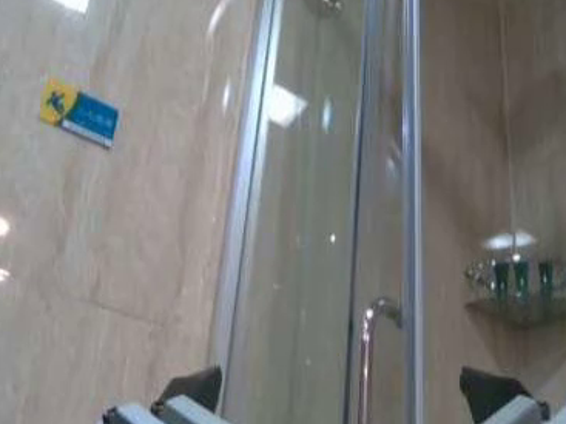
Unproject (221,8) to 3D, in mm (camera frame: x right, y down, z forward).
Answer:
(-131, -330, 1104)

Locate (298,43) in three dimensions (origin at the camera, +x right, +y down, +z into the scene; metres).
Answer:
(0.037, -0.284, 1.140)

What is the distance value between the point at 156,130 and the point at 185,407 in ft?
2.77

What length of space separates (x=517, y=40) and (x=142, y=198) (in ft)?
4.21

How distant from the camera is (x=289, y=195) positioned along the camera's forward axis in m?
1.03

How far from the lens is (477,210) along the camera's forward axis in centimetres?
138.0

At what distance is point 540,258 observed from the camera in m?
1.23

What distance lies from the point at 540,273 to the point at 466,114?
1.400 feet

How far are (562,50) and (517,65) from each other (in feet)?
0.52

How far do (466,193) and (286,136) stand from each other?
1.966 ft

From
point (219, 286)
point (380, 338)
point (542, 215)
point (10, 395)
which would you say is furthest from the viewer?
point (542, 215)

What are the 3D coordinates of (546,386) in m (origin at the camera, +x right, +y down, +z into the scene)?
(0.665, 0.329, 1.223)

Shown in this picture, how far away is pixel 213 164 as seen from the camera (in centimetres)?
100.1

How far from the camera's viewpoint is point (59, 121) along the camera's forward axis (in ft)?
2.88

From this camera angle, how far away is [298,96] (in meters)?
1.10

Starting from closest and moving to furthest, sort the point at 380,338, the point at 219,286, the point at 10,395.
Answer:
the point at 380,338 → the point at 10,395 → the point at 219,286

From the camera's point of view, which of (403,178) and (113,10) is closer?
(403,178)

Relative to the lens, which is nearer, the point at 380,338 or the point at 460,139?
the point at 380,338

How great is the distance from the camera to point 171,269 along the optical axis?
2.977 ft

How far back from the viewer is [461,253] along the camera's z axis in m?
1.30

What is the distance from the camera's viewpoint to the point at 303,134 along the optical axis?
1.07 meters

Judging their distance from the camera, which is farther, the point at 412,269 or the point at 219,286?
the point at 219,286

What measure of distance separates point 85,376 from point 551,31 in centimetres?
144.6
